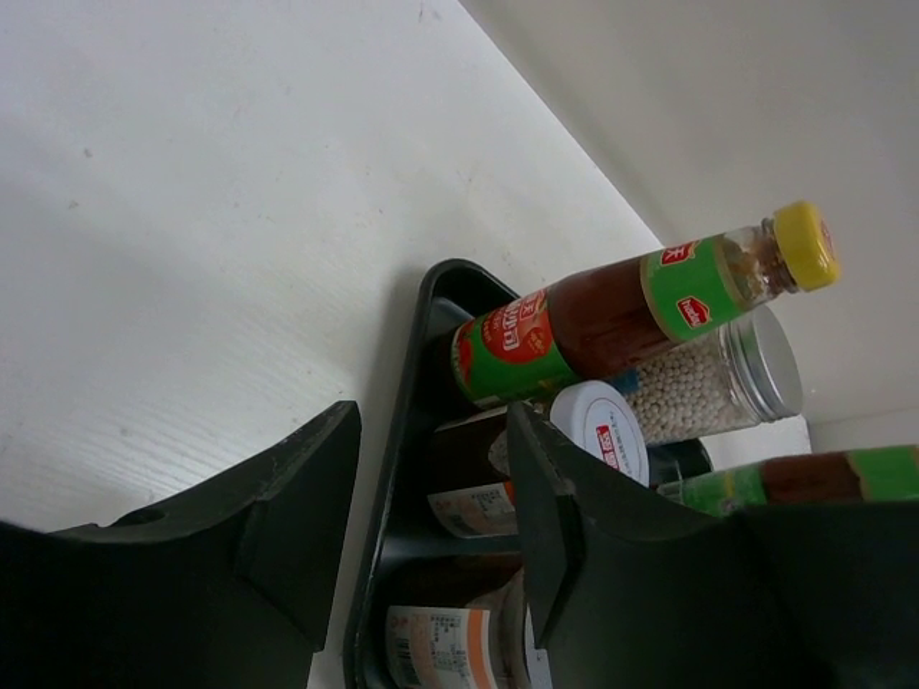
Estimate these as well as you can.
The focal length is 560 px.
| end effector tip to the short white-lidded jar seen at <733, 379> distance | 0.173 metres |
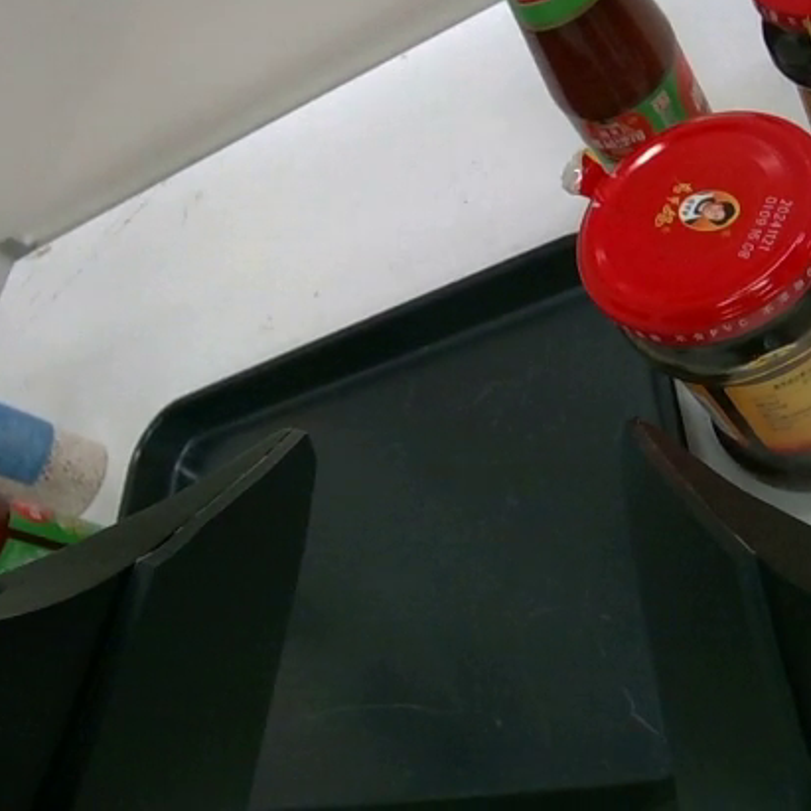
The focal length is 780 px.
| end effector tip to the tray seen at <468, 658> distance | 0.202 metres |
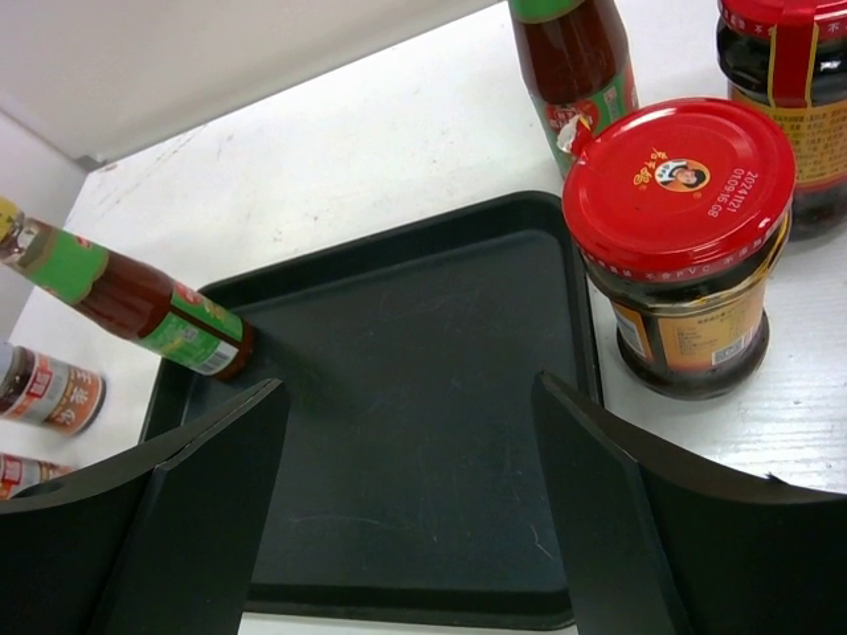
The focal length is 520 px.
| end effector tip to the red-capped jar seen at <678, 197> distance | 0.098 metres |
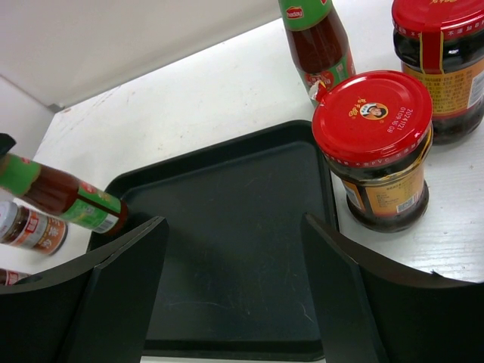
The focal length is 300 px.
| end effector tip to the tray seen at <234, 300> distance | 0.180 metres |
